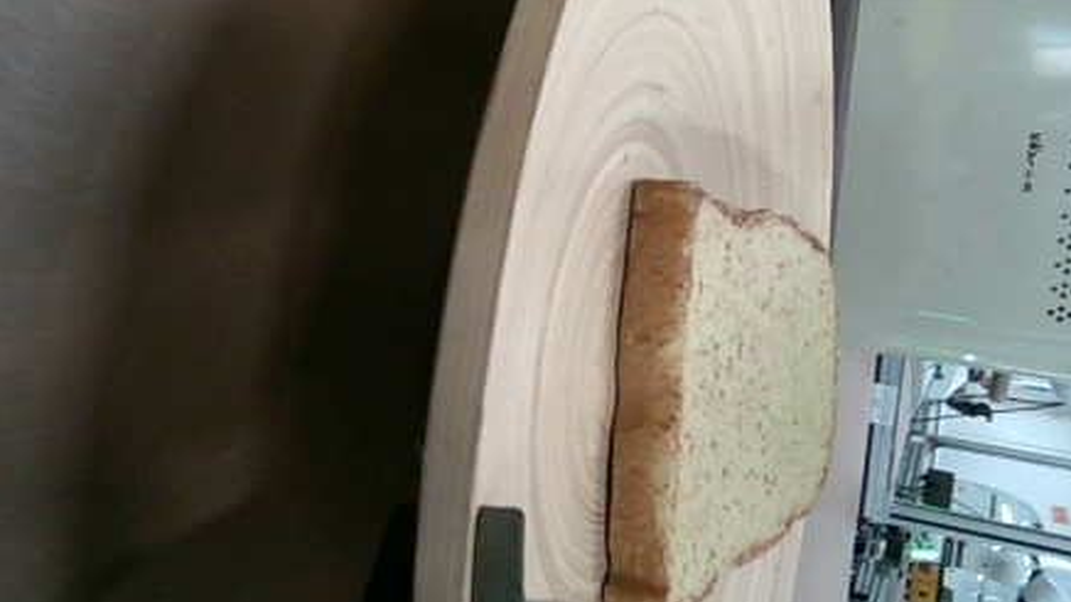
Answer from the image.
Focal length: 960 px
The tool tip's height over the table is 2.5 cm.
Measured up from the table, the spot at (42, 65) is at 0.0 cm.
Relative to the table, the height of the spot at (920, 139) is 6.4 cm.
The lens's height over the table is 9.9 cm.
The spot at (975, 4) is 8.4 cm above the table.
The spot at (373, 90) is 0.0 cm above the table.
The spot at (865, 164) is 3.6 cm above the table.
